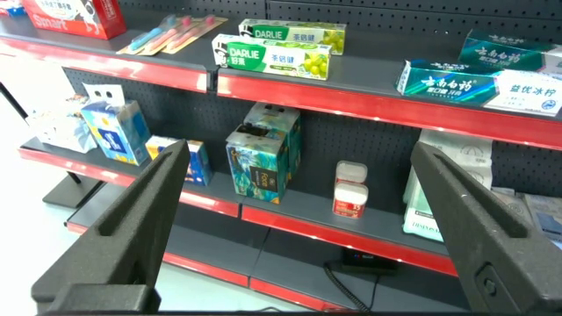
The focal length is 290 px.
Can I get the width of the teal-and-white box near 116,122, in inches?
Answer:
About 5.9 inches.
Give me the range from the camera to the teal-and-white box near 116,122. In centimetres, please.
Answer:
About 76.8 centimetres.
